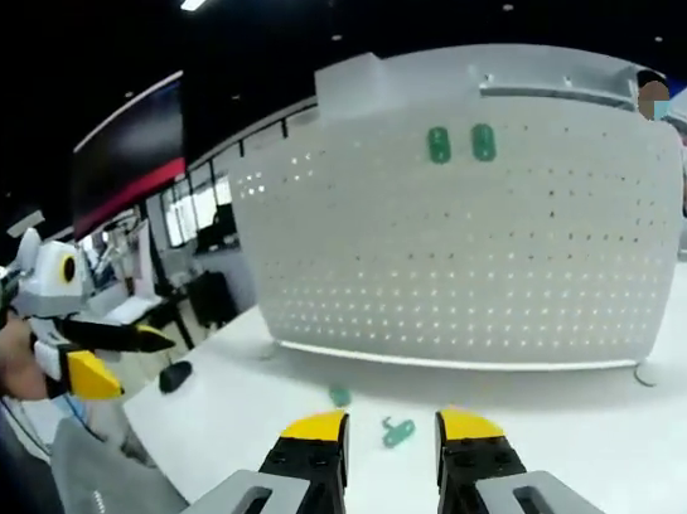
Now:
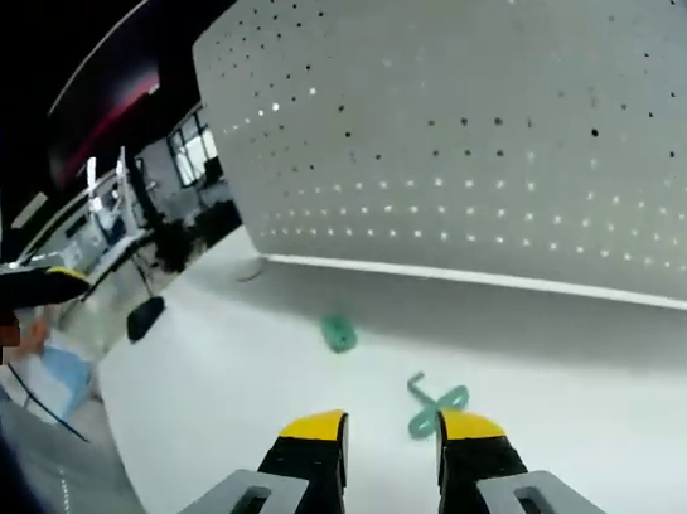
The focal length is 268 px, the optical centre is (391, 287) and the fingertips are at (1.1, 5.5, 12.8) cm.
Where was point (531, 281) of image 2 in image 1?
[485, 364]
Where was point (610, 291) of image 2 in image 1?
[544, 365]
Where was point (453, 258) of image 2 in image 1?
[424, 351]
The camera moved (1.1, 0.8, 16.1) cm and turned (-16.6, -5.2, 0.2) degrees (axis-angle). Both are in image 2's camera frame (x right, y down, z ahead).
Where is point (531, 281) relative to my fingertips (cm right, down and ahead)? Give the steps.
Match in image 1: (485, 364)
Lens distortion: too large to triangulate
Depth ≈ 23.3 cm
Right of the camera ≈ 13.4 cm
Down from the camera ≈ -0.6 cm
Offset = (right, down, depth) - fingertips = (13.4, -0.6, 23.3) - (1.1, 5.5, 12.8) = (12.3, -6.1, 10.5) cm
Would closing now pinch that exact spot? no
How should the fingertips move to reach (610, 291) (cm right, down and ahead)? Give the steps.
Match in image 1: (544, 365)
Lens distortion: too large to triangulate
Depth ≈ 19.7 cm
Right of the camera ≈ 21.4 cm
Down from the camera ≈ 0.4 cm
Offset = (right, down, depth) - fingertips = (21.4, 0.4, 19.7) - (1.1, 5.5, 12.8) = (20.3, -5.1, 6.9) cm
Would closing now pinch that exact spot? no
